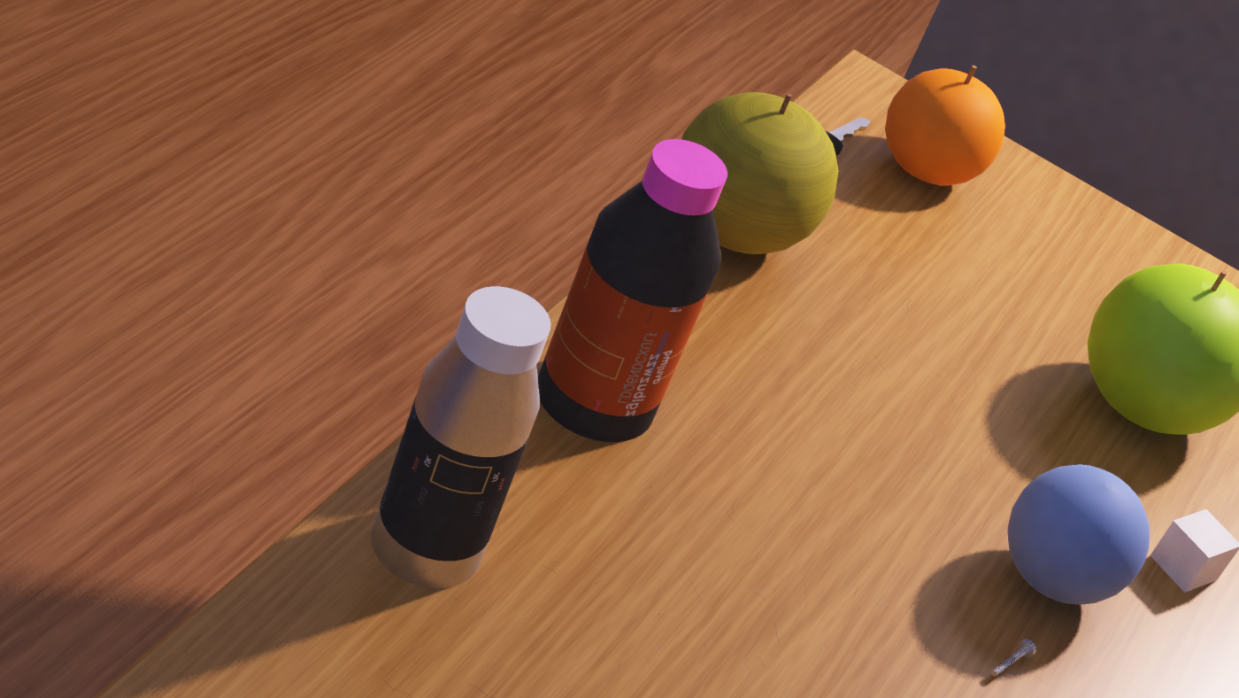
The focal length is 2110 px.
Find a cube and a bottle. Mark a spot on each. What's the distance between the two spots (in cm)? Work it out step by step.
Cube: at (1195, 550), depth ≈ 89.1 cm
Bottle: at (635, 297), depth ≈ 81.1 cm
Difference across the image ≈ 25.9 cm
Depth difference = 89.1 − 81.1 = 8.0 cm
Straight-line distance = √(difference across the image² + depth difference²) = √(25.9² + 8.0²) = 27.1 cm
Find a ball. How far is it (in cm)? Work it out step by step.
Pixel: (1078, 534)
Opposite edges: (1008, 534), (1149, 534)
Apparent span = 1149 − 1008 = 141 px
Real span ≈ 5.5 cm
Depth = focal length × real span / apparent span = 2110 × 5.5 / 141 = 82.3 cm
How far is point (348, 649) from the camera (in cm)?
73.8
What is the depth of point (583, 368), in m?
0.839
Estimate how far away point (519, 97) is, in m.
2.387
